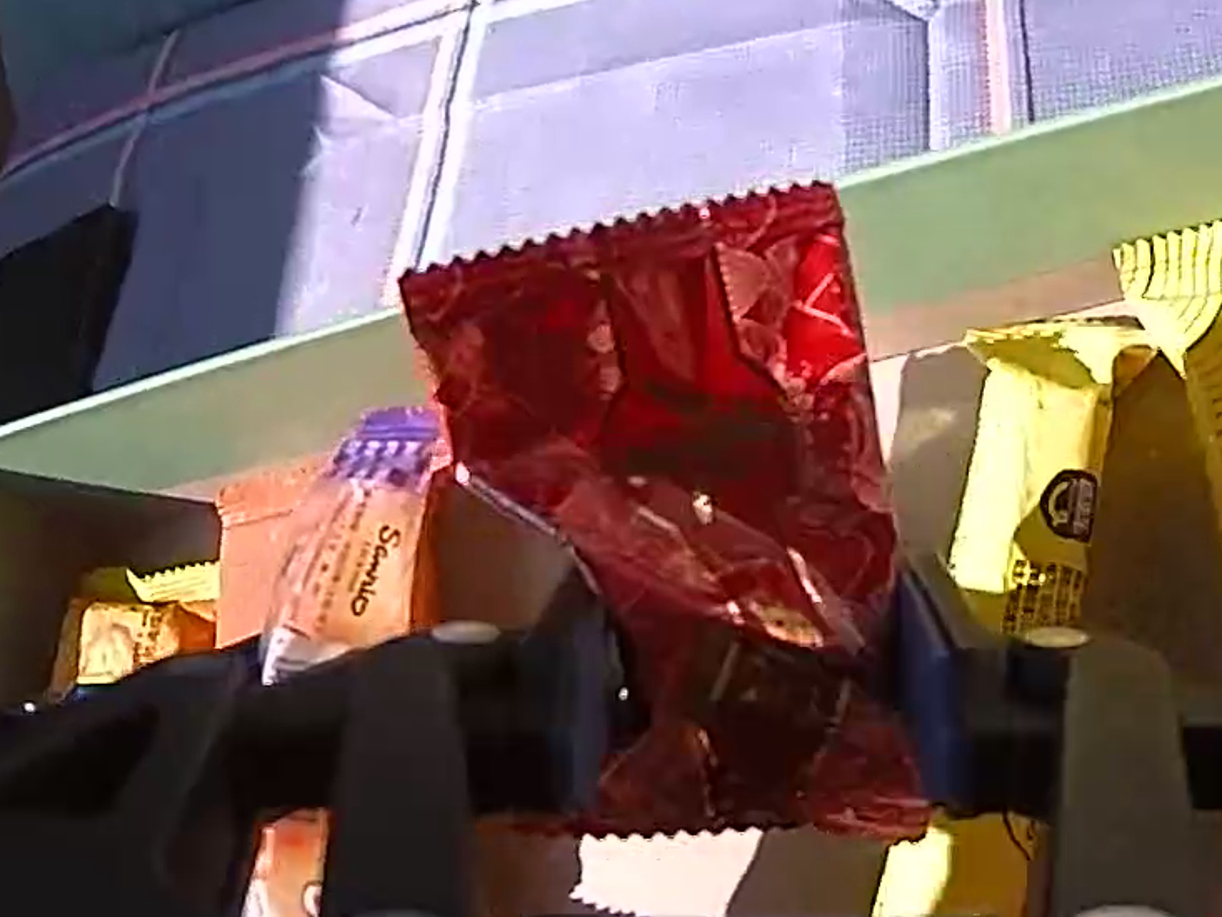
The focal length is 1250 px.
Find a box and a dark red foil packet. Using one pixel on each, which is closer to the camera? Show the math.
Box: pixel (1007, 229), depth ≈ 22.1 cm
Dark red foil packet: pixel (666, 387), depth ≈ 13.3 cm
Compare the depths: 13.3 < 22.1
Closer to the camera: dark red foil packet
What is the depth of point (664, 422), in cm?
13.3
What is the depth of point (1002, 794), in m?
0.09
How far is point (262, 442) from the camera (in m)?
0.27
